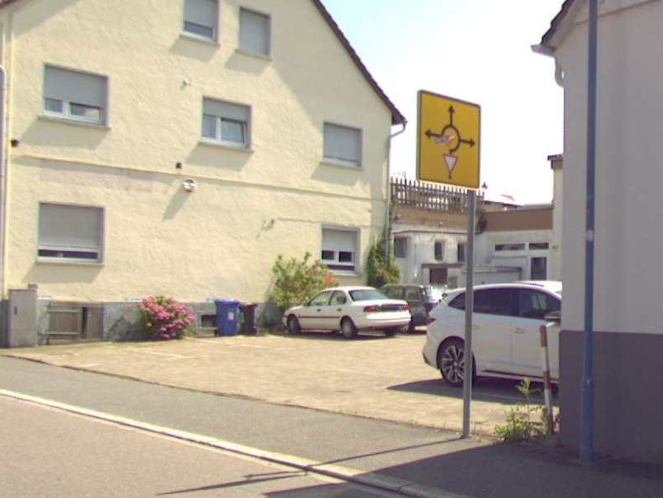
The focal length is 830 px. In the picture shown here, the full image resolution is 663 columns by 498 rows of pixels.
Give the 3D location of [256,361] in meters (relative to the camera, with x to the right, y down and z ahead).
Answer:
(-1.52, 2.33, 18.41)

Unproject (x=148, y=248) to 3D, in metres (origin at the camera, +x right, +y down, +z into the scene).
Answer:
(-5.03, 0.01, 25.16)

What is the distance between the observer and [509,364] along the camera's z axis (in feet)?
38.0

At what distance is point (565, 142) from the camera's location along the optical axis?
761cm

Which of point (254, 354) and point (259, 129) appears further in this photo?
point (259, 129)

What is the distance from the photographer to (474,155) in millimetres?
8127

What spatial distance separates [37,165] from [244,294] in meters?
6.79

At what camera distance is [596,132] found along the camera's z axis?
709 centimetres

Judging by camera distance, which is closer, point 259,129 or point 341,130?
point 259,129

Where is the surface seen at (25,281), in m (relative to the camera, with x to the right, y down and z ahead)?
(-7.61, 0.82, 23.29)

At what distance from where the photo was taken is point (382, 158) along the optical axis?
30.2 meters

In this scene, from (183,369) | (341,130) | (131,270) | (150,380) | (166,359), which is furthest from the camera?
(341,130)

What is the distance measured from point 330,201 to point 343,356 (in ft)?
36.0

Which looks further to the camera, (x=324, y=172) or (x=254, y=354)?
(x=324, y=172)

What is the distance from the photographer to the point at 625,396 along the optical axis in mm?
6890

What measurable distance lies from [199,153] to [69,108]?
365cm

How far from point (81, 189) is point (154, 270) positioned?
9.45ft

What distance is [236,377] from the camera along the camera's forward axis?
50.0ft

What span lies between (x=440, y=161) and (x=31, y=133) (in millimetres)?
17921

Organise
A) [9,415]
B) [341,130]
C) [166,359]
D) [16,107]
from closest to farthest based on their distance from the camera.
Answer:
1. [9,415]
2. [166,359]
3. [16,107]
4. [341,130]

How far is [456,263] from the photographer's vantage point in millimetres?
32082

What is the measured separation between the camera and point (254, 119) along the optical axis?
27.3 m

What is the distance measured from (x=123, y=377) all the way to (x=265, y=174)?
12660 millimetres
